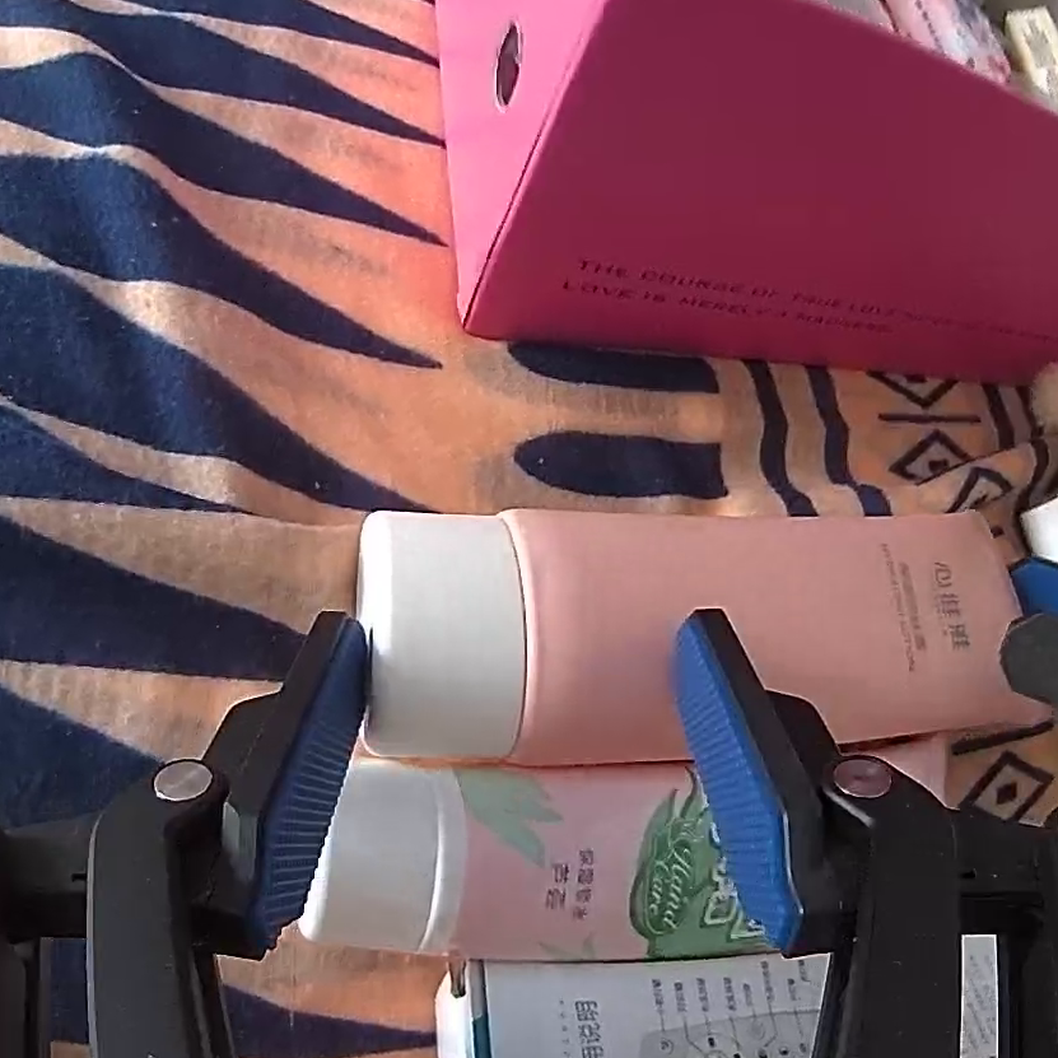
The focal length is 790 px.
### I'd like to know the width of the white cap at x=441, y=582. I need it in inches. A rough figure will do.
Close to 1 inch.

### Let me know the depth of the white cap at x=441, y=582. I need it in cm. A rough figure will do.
12 centimetres, roughly.

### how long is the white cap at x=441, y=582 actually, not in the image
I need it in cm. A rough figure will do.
Approximately 4 centimetres.

